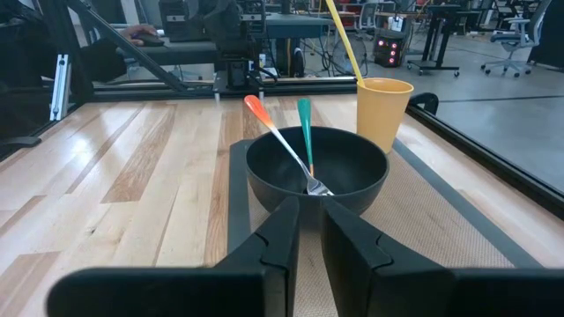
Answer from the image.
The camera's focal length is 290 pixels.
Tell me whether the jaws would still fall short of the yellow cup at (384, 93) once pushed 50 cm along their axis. no
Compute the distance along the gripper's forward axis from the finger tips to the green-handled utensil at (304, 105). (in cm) About 26.9 cm, forward only.
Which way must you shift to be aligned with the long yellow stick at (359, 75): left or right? Should be right.
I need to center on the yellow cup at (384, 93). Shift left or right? Looks like right.
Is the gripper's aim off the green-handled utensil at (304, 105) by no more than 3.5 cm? yes
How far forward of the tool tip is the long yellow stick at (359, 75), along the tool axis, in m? The long yellow stick at (359, 75): 0.331 m.
